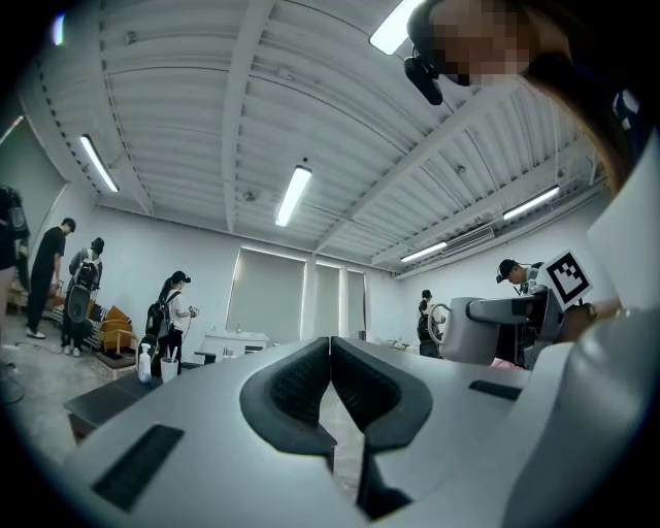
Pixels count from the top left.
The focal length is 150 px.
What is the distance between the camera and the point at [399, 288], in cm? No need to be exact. around 596 cm
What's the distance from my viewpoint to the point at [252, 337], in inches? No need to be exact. around 105 in
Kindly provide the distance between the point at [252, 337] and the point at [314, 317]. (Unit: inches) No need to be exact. around 68 in
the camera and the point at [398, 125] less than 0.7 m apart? no
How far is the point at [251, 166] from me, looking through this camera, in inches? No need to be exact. around 79 in
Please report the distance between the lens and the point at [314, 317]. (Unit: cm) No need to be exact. around 404 cm
